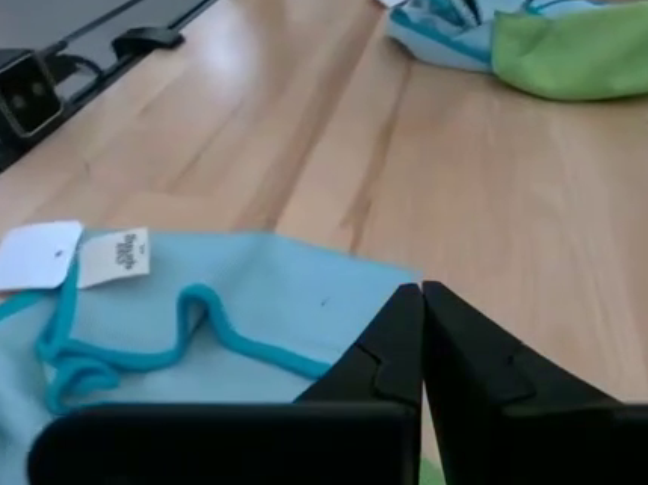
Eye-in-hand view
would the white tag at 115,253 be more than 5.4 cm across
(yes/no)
No
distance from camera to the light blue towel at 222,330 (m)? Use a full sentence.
Seen from the camera, the light blue towel at 222,330 lies at a depth of 0.211 m.
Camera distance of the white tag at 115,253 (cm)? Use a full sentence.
The white tag at 115,253 has a depth from the camera of 23.1 cm.
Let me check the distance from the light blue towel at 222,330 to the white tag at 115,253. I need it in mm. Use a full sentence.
The 3D distance between the light blue towel at 222,330 and the white tag at 115,253 comes to 69 mm.
